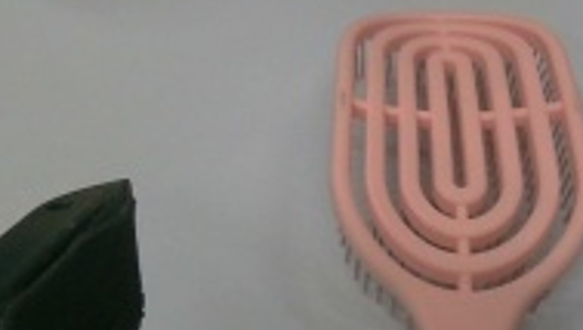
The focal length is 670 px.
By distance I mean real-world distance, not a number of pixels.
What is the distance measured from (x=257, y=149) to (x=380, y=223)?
75 mm

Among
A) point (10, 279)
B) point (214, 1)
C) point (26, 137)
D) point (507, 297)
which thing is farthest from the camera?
point (214, 1)

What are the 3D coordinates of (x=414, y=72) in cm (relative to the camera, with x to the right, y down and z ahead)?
(4.0, -3.0, 21.4)

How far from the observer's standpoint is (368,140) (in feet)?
0.634

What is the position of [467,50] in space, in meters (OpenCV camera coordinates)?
(0.058, -0.038, 0.218)

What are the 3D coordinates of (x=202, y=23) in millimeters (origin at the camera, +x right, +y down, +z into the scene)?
(-37, -59, 287)

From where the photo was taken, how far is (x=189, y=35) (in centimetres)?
28.2

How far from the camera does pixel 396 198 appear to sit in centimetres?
19.2

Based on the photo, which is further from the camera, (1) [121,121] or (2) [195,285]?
(1) [121,121]

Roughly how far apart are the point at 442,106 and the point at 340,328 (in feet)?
0.237

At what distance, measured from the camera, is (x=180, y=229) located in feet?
0.723

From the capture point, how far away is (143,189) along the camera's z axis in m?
0.233

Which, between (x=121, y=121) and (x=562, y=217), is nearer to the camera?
(x=562, y=217)

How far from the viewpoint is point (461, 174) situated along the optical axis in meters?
0.189

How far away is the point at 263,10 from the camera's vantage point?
0.288m

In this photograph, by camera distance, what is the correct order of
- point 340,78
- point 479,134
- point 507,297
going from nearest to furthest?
point 507,297 → point 479,134 → point 340,78

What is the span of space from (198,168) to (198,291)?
4.9cm

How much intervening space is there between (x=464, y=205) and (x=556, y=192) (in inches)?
0.98

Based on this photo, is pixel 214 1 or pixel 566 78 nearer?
pixel 566 78

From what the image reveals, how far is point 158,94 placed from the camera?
26.1 cm

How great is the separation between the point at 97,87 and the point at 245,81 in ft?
0.188

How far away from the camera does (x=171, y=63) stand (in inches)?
10.74
